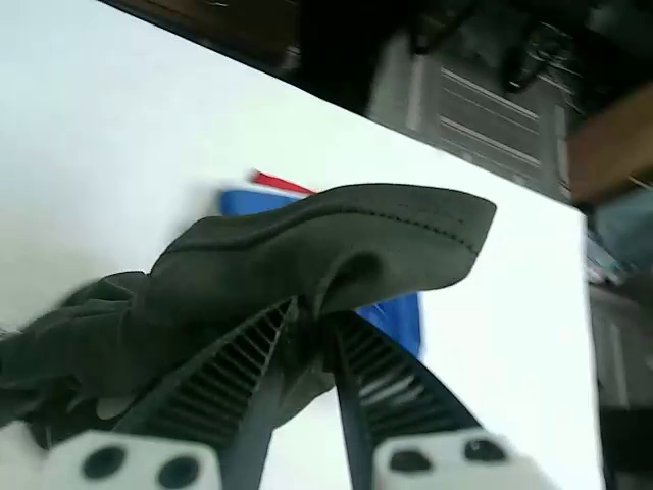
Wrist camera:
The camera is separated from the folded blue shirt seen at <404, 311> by 343 mm.
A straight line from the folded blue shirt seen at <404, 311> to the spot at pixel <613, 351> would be 1444 mm long.
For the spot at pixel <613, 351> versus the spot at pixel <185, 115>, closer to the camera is the spot at pixel <185, 115>.
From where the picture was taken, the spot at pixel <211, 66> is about 440 mm away.
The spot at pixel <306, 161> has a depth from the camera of 447 mm.
